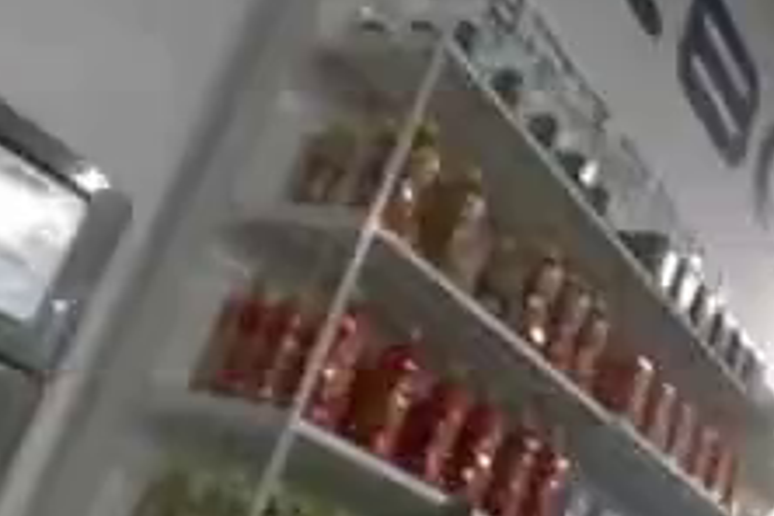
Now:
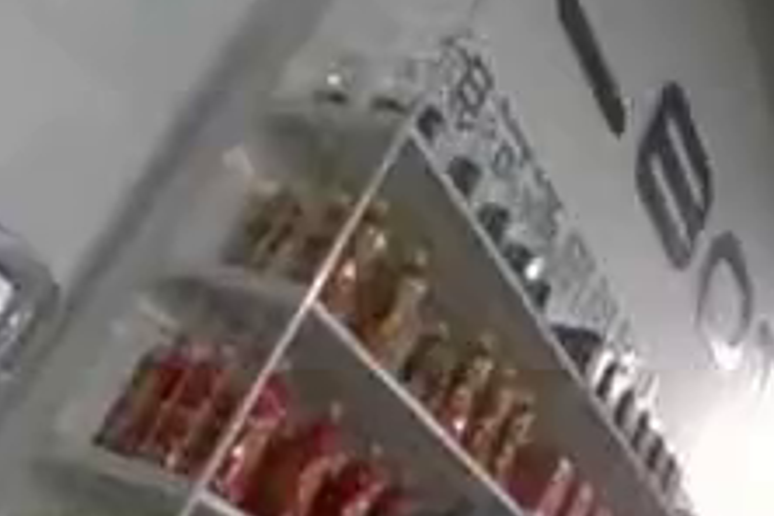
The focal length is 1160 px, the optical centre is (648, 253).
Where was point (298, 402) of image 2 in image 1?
[376, 327]
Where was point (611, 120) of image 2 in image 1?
[646, 22]
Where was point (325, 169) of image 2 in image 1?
[371, 98]
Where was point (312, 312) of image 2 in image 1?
[377, 236]
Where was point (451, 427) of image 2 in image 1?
[529, 338]
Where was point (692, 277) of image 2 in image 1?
[747, 172]
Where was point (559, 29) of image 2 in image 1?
out of view
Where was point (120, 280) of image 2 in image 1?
[192, 228]
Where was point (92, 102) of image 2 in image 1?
[138, 60]
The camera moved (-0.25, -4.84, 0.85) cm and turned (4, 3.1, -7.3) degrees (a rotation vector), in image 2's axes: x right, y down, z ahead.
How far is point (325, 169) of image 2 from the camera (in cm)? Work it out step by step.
Same point in image 1: (371, 98)
Lens distortion: small
Without the rotation = (371, 98) rotated by (-4, -3.1, 7.3) degrees = (323, 140)
Parallax in y = 140 - 169 = -29 px
Pixels from centre = 140 - 253 = -113 px
Depth = (focal length * move down - pixels from centre * move ahead) / parallax = (1160 * (-4.84) - (-113) * 0.85) / (-29) = (-5614.4 - (-96.05)) / (-29) = -5518.35 / (-29) = 190.3 cm
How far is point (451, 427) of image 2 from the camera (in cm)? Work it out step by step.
Same point in image 1: (529, 338)
Lens distortion: small
Without the rotation = (529, 338) rotated by (-4, -3.1, 7.3) degrees = (449, 401)
Parallax in y = 401 - 427 = -26 px
Pixels from centre = 401 - 253 = 148 px
Depth = (focal length * move down - pixels from centre * move ahead) / parallax = (1160 * (-4.84) - 148 * 0.85) / (-26) = (-5614.4 - 125.8) / (-26) = -5740.2 / (-26) = 220.8 cm
